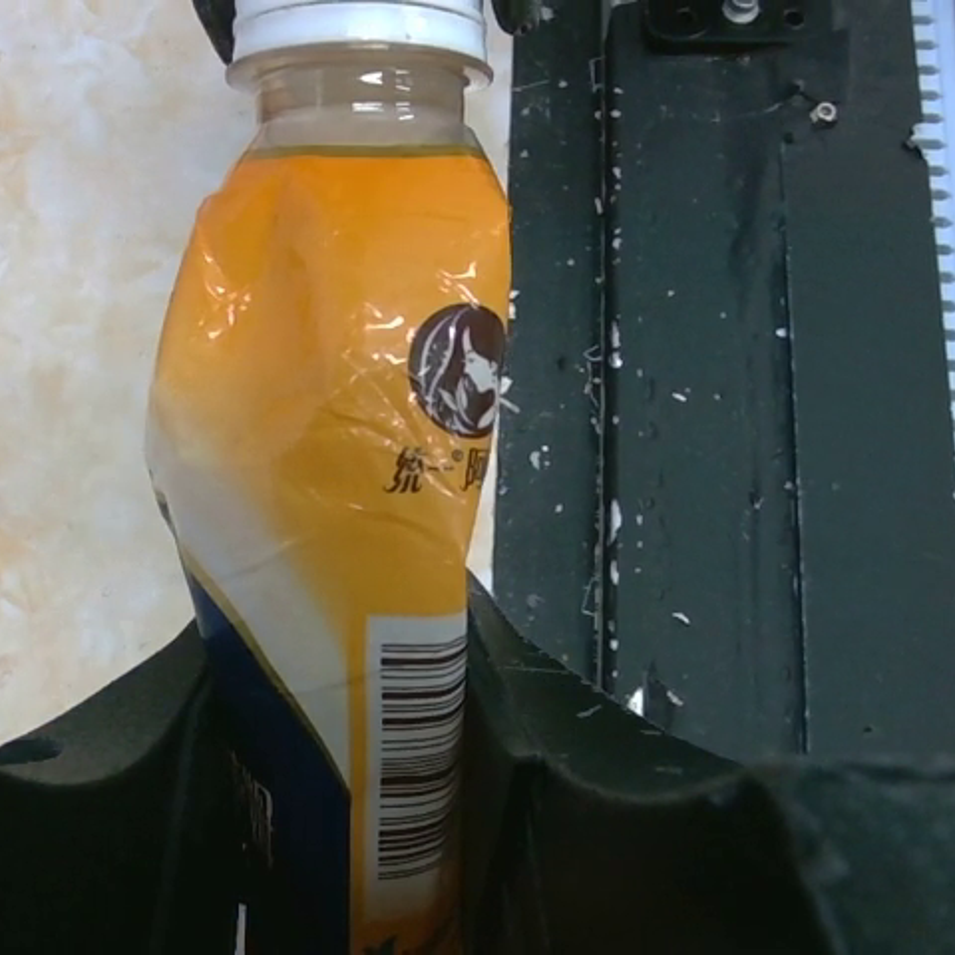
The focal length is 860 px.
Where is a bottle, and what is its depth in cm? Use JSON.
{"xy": [335, 329], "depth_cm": 8.2}
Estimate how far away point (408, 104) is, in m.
0.09
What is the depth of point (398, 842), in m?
0.09
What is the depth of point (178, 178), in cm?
33.9
